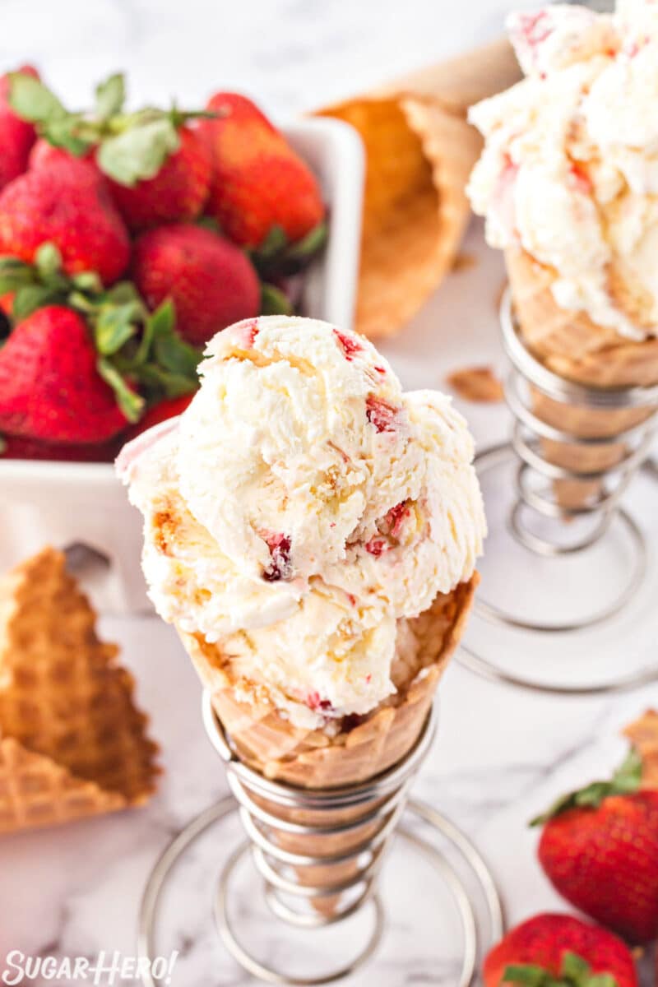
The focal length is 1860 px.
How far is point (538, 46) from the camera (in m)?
0.444
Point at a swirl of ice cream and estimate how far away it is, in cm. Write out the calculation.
Position in the image: (304, 512)
Edge pixels: (286, 319), (325, 719)
Size in the image = sqrt((325 - 286)**2 + (719 - 319)**2) = 402 px
True size ~ 7.6 cm
Distance = focal length * true size / size in the image = 1860 * 7.6 / 402 = 35.2 cm
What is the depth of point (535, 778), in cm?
50.2
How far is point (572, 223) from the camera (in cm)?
43.1
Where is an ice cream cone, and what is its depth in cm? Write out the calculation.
Position in the image: (337, 749)
Edge pixels: (270, 811), (476, 577)
Size in the image = sqrt((476 - 270)**2 + (811 - 577)**2) = 312 px
True size ~ 6.3 cm
Distance = focal length * true size / size in the image = 1860 * 6.3 / 312 = 37.6 cm
